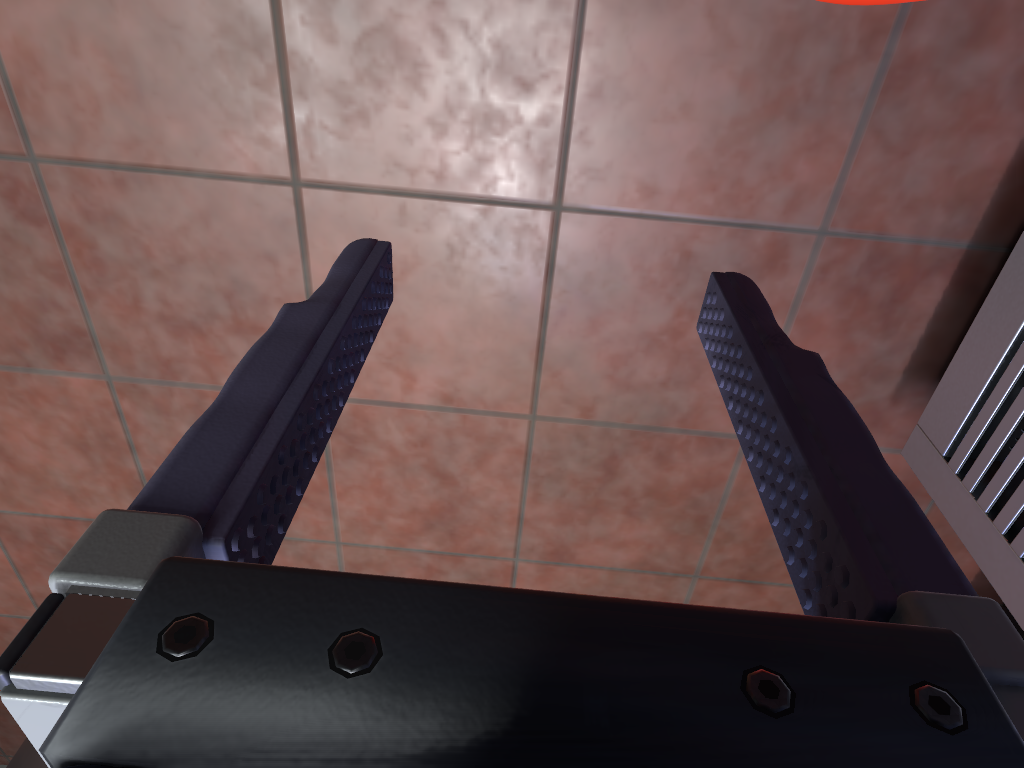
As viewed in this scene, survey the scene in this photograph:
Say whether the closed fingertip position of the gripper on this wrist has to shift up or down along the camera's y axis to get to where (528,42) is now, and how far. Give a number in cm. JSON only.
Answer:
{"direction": "up", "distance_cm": 31.2}

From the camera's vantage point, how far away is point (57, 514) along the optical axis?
3.473ft

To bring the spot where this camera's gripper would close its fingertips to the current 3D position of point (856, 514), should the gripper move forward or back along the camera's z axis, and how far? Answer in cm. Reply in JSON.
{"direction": "back", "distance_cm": 7.5}

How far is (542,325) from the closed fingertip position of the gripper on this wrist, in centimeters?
64.3

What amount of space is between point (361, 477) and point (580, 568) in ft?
1.29

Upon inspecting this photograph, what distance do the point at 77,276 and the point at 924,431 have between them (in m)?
1.04

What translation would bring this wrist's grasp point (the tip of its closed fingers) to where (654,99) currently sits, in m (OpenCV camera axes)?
(0.137, -0.266, 0.485)

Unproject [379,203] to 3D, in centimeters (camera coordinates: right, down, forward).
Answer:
(-15.2, -20.7, 72.9)

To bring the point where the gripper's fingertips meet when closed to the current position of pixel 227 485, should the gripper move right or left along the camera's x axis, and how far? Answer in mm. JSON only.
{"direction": "left", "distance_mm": 48}

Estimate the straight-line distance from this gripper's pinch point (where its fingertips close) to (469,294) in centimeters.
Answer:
63.0

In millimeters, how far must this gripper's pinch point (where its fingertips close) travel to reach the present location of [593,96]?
561

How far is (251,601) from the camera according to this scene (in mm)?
60

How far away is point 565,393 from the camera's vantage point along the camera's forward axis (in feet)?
2.83

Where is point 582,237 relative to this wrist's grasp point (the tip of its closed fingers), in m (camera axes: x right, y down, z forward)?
(0.073, -0.145, 0.572)

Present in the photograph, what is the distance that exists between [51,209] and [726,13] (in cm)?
78.0

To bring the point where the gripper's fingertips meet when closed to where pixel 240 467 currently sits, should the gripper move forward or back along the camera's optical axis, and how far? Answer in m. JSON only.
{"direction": "back", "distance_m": 0.076}

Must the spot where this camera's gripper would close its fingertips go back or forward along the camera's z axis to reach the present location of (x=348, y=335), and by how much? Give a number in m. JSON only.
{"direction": "back", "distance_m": 0.038}

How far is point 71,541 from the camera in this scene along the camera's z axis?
3.595 ft

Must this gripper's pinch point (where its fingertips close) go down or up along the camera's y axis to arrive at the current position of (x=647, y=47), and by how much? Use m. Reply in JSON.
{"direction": "up", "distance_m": 0.306}

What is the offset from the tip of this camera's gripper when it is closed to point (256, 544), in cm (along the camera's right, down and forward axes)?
(-4.5, 4.8, -7.7)
